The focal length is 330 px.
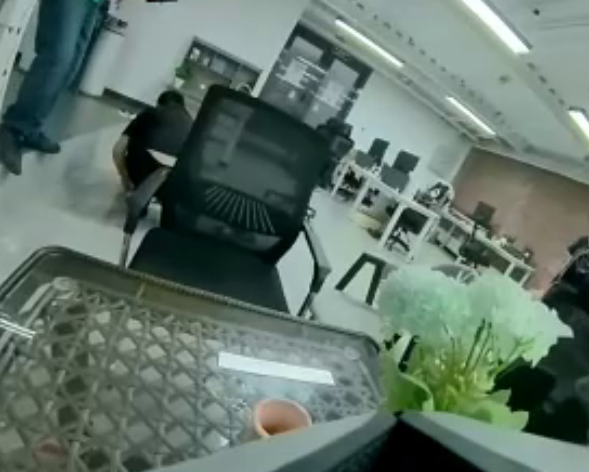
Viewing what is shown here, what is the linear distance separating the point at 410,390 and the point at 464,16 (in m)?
3.512

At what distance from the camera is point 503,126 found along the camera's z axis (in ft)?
13.944

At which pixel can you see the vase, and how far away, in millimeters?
(273, 418), 233 millimeters

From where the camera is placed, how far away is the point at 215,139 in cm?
110.6

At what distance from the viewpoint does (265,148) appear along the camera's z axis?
1.155 meters

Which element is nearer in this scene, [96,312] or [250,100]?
[96,312]

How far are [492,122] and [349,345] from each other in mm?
4921

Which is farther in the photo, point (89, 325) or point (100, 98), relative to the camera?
point (100, 98)

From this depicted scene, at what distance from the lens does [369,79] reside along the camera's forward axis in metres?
4.509

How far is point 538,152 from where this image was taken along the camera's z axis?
3987mm

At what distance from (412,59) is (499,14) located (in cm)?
249.8

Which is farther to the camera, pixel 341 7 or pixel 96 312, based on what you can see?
pixel 341 7

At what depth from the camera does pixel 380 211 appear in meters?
4.539

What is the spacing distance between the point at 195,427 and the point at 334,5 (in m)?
5.028

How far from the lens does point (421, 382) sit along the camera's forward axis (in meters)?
0.196

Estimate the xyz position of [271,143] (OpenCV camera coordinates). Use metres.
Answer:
(-0.086, -0.323, 1.160)

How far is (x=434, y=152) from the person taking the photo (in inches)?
172.30

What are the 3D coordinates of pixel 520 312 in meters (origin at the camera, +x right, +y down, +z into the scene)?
(0.130, 0.045, 0.156)
